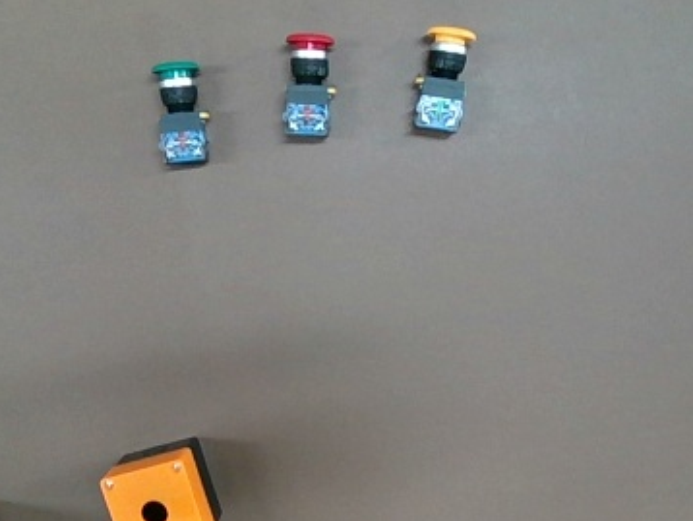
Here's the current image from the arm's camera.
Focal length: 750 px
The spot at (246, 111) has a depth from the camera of 62.7 cm.
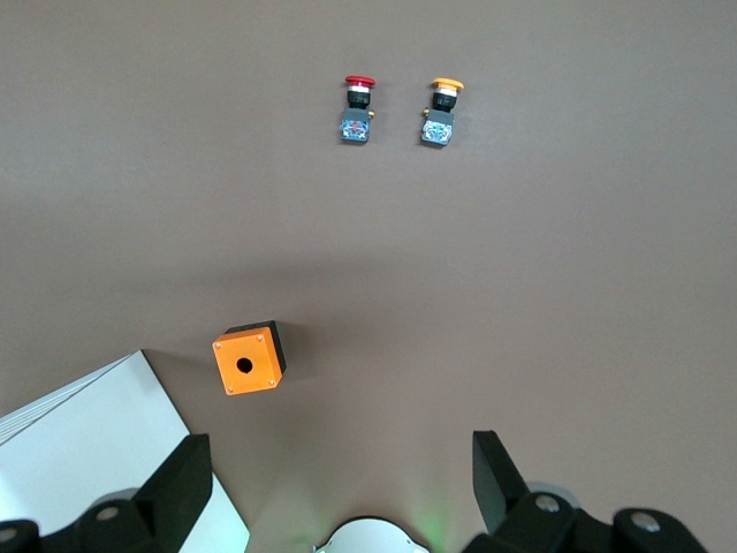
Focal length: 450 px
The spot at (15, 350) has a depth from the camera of 66.8 cm.
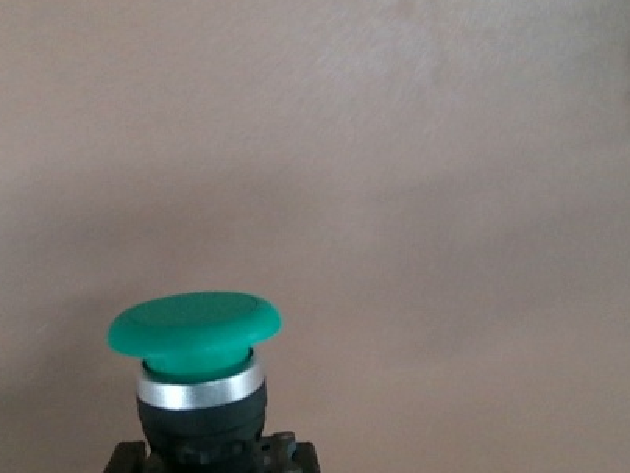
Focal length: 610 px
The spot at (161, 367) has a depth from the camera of 12.5 cm.
